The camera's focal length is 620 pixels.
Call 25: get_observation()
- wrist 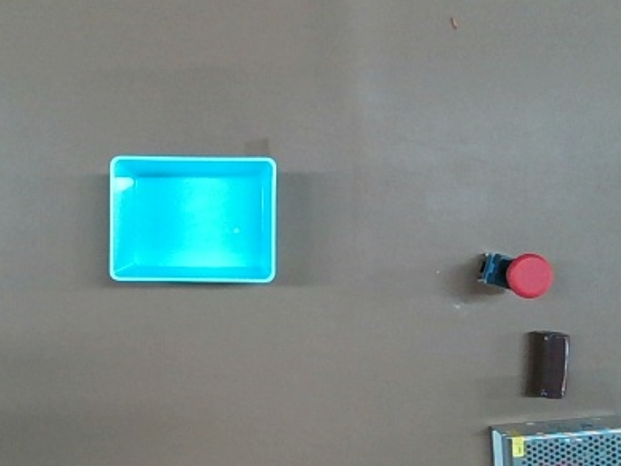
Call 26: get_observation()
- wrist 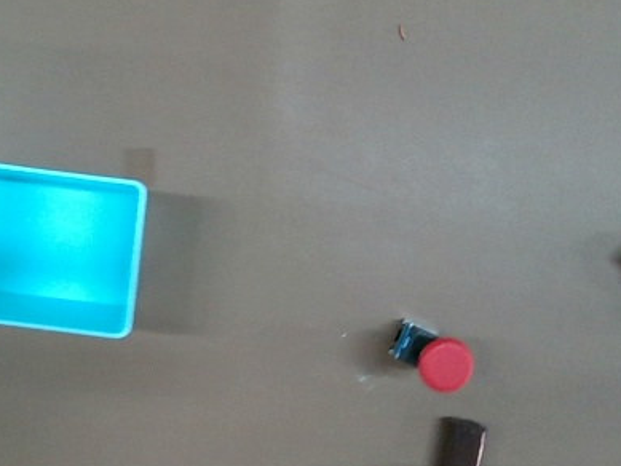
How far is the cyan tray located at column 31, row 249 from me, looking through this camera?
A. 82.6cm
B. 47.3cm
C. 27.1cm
B
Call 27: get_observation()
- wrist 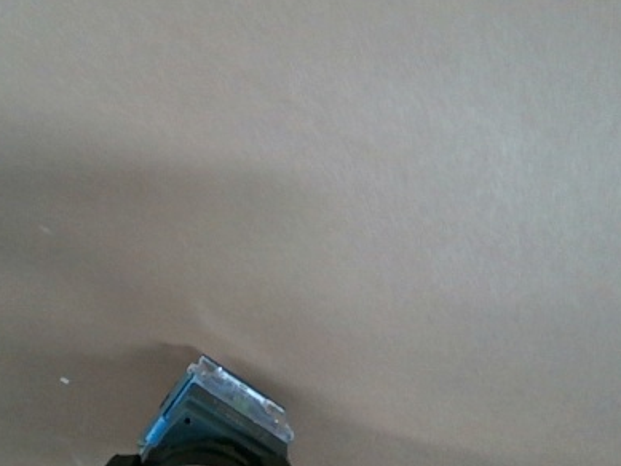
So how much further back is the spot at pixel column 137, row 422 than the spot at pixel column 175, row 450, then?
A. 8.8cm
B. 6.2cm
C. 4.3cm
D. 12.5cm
C
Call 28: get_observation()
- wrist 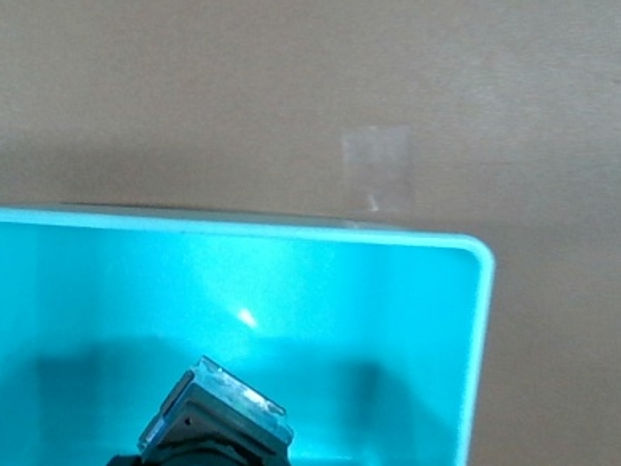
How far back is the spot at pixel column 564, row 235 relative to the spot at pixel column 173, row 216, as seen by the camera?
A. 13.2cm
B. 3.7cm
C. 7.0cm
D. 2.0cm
B
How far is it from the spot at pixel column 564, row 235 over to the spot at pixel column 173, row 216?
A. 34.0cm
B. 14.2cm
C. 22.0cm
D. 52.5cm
B
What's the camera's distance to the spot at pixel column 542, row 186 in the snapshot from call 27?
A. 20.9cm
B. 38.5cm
A
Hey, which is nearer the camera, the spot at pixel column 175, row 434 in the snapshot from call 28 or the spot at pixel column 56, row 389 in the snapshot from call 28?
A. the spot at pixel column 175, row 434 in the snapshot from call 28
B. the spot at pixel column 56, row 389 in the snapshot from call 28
A
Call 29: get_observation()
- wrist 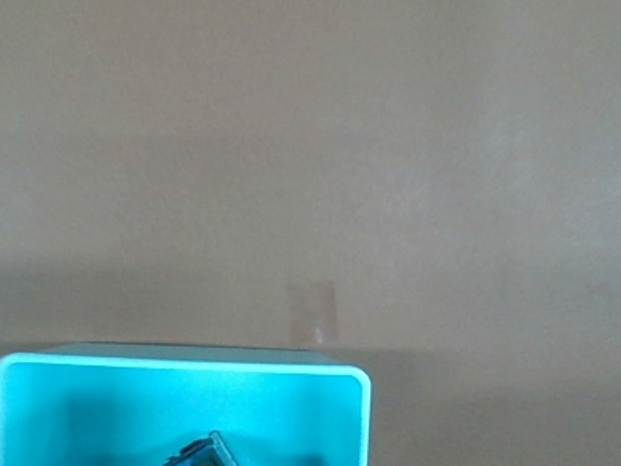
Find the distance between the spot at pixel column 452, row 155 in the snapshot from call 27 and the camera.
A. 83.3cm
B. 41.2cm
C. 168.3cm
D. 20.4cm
D
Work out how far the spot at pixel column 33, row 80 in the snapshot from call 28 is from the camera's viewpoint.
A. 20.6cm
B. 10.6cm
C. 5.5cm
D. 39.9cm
A
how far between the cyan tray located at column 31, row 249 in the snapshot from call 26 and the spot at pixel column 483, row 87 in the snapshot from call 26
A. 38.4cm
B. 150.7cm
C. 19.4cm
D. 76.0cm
A
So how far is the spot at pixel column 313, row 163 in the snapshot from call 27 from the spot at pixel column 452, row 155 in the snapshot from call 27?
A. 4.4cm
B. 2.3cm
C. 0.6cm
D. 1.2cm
A
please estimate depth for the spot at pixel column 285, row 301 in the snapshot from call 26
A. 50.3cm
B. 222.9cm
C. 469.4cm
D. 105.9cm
A
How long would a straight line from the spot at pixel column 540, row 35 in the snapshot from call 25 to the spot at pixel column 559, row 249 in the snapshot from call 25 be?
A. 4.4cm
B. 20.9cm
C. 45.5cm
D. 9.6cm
B
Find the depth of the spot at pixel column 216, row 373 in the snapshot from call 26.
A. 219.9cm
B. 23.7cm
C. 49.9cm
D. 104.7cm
C
